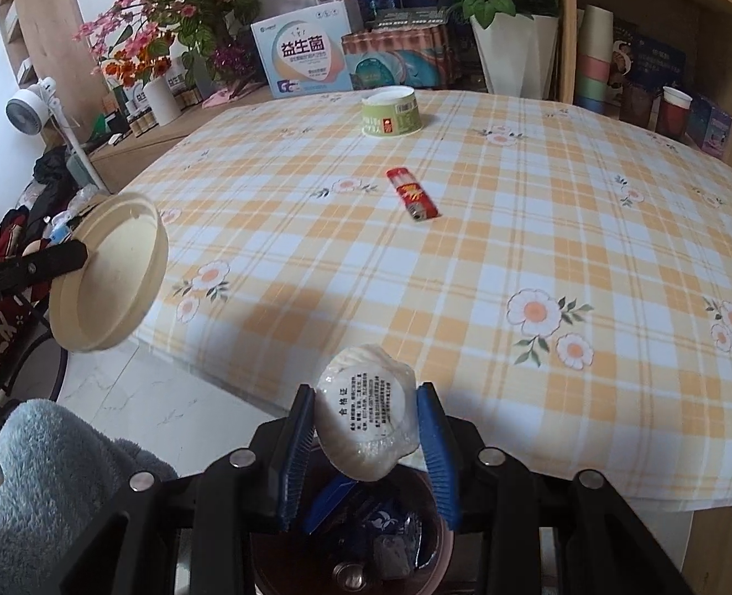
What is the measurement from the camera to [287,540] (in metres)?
0.408

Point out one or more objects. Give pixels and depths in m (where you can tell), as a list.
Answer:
- brown trash bin (349,570): 0.395 m
- fan (34,111)
- fluffy blue stool (51,487)
- white plastic-wrapped packet (369,418): 0.112 m
- red lighter (413,193): 0.299 m
- green paper cup (391,111): 0.389 m

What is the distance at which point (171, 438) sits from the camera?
27.81 inches

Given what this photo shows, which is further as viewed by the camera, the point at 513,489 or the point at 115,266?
the point at 115,266

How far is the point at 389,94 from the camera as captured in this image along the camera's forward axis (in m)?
0.397

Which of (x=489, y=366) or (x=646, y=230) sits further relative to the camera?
(x=646, y=230)

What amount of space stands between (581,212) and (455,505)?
0.999 feet

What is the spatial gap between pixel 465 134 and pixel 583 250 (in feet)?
0.780

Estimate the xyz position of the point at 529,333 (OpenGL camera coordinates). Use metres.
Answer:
(0.106, -0.022, -0.201)

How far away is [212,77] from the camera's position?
2.936 ft

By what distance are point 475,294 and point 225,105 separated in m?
1.063

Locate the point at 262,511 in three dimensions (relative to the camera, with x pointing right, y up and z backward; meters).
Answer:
(-0.022, -0.046, -0.061)

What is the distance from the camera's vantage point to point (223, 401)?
0.757 metres

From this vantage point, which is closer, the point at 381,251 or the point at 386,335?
the point at 386,335

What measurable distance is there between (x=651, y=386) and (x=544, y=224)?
0.164 metres

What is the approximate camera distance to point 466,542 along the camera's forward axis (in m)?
0.490

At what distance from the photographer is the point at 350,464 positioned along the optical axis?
0.358ft

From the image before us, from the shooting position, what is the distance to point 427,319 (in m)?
0.222
